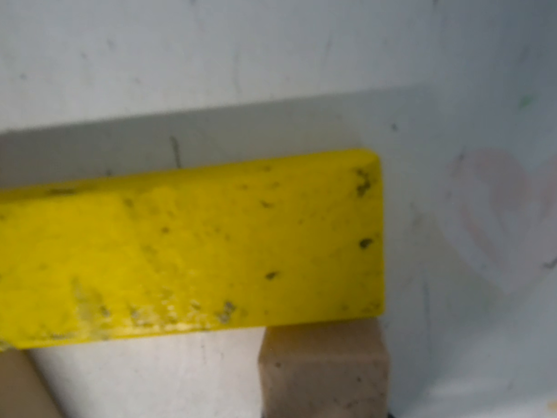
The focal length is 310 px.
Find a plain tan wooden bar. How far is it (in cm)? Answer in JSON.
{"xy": [326, 372], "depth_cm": 6.7}
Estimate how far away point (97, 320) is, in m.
0.062
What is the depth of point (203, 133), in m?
0.062
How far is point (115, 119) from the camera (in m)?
0.060
